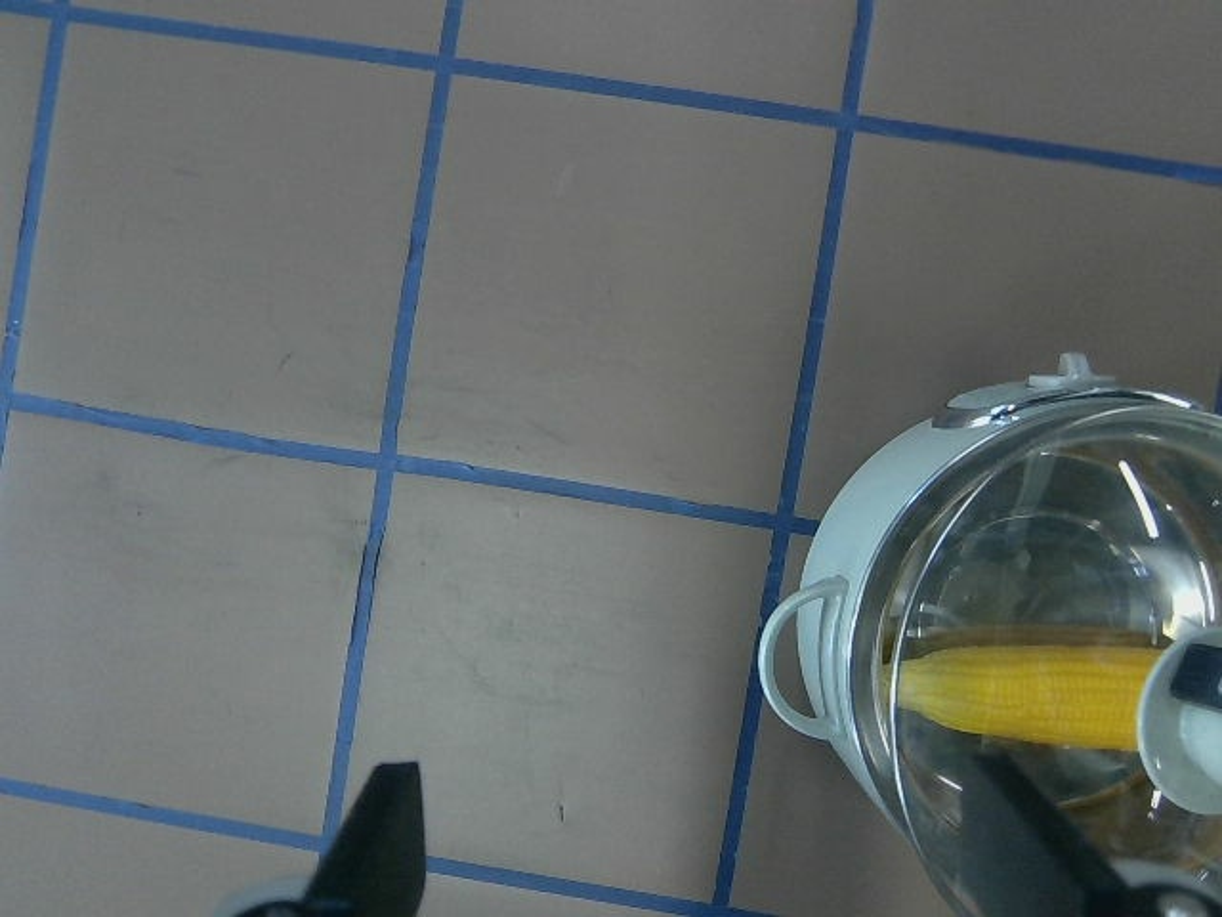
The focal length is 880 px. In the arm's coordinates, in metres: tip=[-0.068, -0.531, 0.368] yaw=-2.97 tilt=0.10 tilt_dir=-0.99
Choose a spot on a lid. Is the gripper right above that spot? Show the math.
Lid: at (1054, 648)
Spot straight below the gripper: (663, 551)
Error right in the image ≈ 0.198 m
Error up in the image ≈ -0.041 m
Image right, in the arm's axes = (cos(yaw), sin(yaw)) = (cos(-2.97), sin(-2.97)) = (-0.985, -0.171)
Image up, in the arm's axes = (-sin(yaw), cos(yaw)) = (0.171, -0.985)
Move = error right · image right + error up · image up = 0.198 · (-0.985, -0.171) + (-0.041) · (0.171, -0.985) = (-0.202, 0.007) m
Target = tip + move = (-0.068, -0.531) + (-0.202, 0.007) = (-0.270, -0.524) m
Distance to move = √((-0.202)² + 0.007²) = 0.202 m
Lined up (within 0.02 m)? 0.202 ≥ 0.02, so no
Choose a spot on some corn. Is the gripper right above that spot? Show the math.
Corn: at (1054, 696)
Spot straight below the gripper: (663, 551)
Error right in the image ≈ 0.189 m
Error up in the image ≈ -0.060 m
Image right, in the arm's axes = (cos(yaw), sin(yaw)) = (cos(-2.97), sin(-2.97)) = (-0.985, -0.171)
Image up, in the arm's axes = (-sin(yaw), cos(yaw)) = (0.171, -0.985)
Move = error right · image right + error up · image up = 0.189 · (-0.985, -0.171) + (-0.060) · (0.171, -0.985) = (-0.196, 0.027) m
Target = tip + move = (-0.068, -0.531) + (-0.196, 0.027) = (-0.264, -0.504) m
Distance to move = √((-0.196)² + 0.027²) = 0.198 m
Lined up (within 0.02 m)? 0.198 ≥ 0.02, so no
